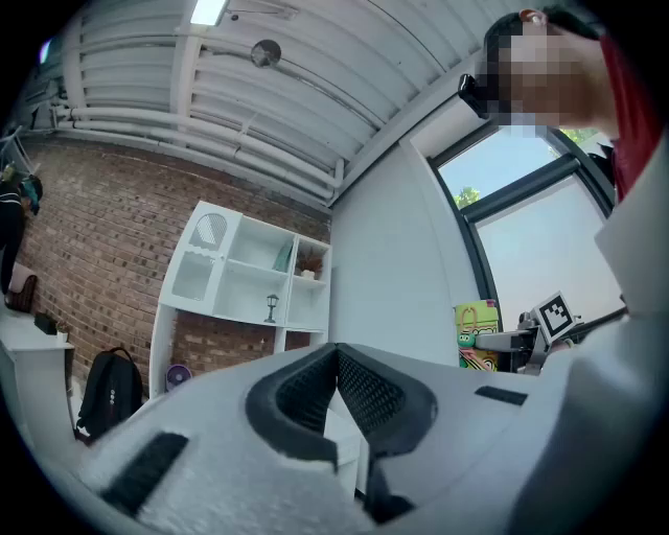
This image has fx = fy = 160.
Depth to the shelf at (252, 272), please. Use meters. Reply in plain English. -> From the viewpoint of this photo, the shelf at (252, 272) is 0.968 m away.
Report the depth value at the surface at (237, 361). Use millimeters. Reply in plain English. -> The camera is separated from the surface at (237, 361) by 903 mm.
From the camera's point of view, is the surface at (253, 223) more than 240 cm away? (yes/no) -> No
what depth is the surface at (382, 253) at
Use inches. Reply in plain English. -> The camera is separated from the surface at (382, 253) by 41.8 in.
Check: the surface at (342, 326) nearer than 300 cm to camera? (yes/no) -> Yes
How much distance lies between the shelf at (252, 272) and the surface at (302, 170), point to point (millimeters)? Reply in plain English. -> The 3D distance between the shelf at (252, 272) and the surface at (302, 170) comes to 973 mm.
